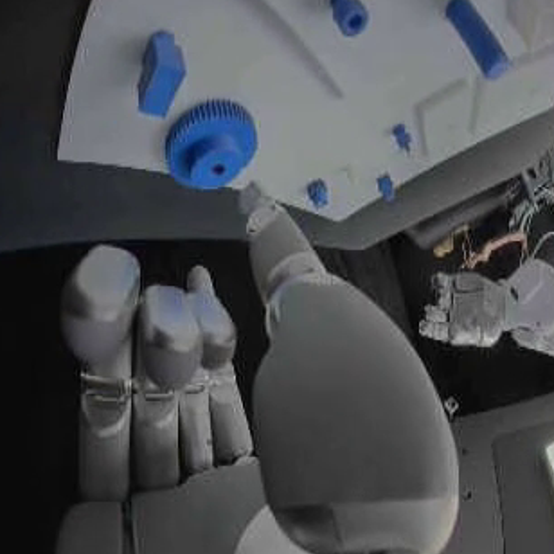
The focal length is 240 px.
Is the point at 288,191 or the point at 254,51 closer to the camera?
the point at 254,51

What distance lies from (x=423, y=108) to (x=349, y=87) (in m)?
0.086

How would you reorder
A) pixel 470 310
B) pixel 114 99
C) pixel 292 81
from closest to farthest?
1. pixel 114 99
2. pixel 292 81
3. pixel 470 310

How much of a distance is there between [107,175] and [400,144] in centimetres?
24.7

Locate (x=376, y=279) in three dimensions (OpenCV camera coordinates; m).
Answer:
(0.776, 0.002, 1.813)

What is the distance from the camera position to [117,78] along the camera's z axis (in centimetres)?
8.8

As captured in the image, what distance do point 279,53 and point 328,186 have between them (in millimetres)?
176

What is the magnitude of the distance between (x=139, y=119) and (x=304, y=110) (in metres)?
0.108

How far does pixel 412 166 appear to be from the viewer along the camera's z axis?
29.3 centimetres

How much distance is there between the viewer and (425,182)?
38.5 cm

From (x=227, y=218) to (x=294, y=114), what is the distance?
0.141 meters

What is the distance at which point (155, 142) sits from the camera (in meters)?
0.135

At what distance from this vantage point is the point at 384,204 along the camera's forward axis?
1.390ft

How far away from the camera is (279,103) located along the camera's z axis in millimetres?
148

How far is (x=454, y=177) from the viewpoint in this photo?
0.397 meters

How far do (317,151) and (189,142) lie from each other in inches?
4.74

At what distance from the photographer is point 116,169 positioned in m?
0.142

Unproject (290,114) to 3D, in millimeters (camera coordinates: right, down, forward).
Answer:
(11, -92, 159)

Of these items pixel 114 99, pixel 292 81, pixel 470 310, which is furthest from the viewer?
pixel 470 310

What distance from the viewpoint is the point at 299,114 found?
6.36 inches

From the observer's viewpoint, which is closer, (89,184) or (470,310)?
(89,184)

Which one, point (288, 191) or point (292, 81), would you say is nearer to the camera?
point (292, 81)

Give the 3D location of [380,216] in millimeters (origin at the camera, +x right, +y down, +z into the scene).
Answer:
(220, -107, 494)
